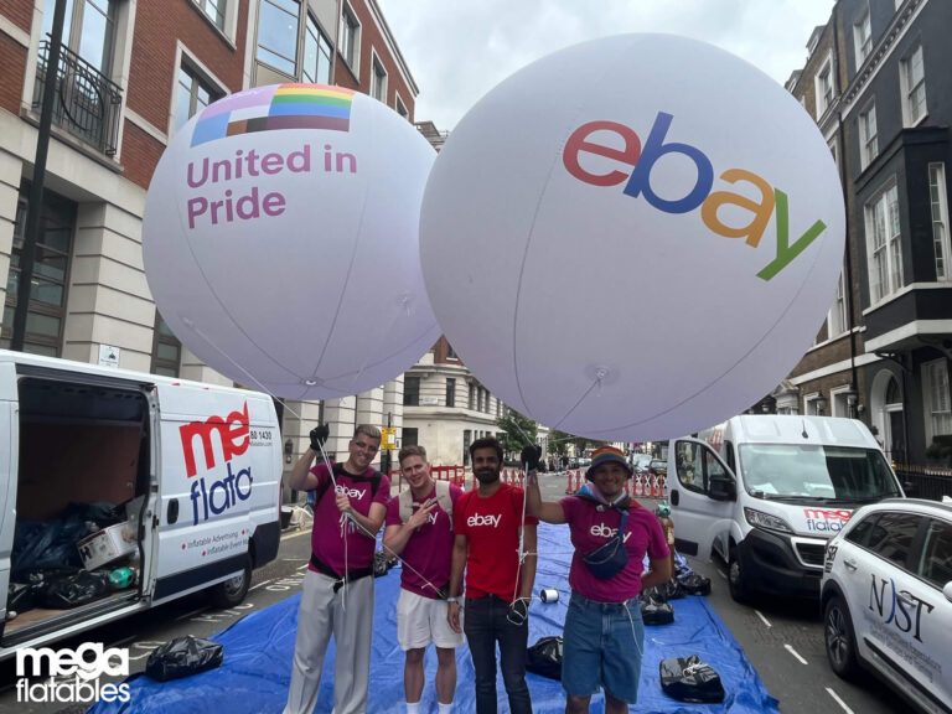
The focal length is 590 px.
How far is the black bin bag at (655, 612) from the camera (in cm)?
594.9
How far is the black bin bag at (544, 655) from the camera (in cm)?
450.4
